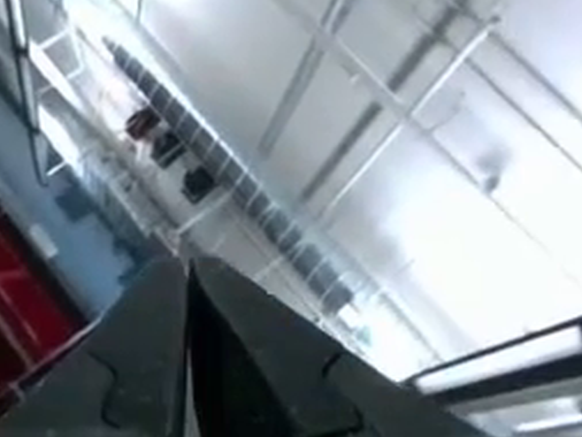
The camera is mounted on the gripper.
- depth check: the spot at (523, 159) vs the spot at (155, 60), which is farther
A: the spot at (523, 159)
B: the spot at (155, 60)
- B
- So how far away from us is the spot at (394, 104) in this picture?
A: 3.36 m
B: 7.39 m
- A
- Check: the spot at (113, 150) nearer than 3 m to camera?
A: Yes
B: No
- B
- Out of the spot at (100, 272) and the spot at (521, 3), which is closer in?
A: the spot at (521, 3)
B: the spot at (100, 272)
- A
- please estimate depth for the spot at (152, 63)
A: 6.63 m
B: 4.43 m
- B
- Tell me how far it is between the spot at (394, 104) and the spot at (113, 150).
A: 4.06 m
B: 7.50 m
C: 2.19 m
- C
